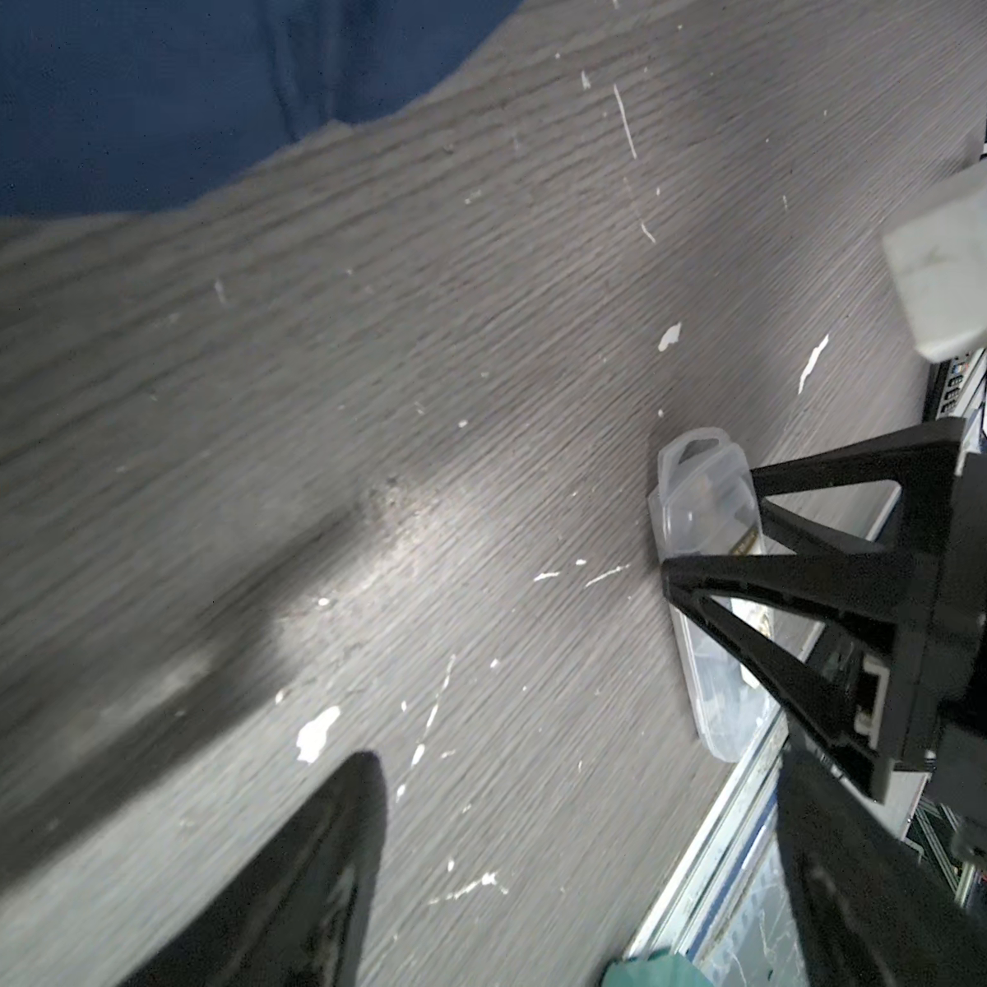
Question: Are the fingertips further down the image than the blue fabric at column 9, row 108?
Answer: Yes.

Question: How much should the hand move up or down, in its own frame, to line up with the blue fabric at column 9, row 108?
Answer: Up by 3.8 inches.

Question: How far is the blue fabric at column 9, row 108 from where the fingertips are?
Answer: Roughly 4.7 inches.

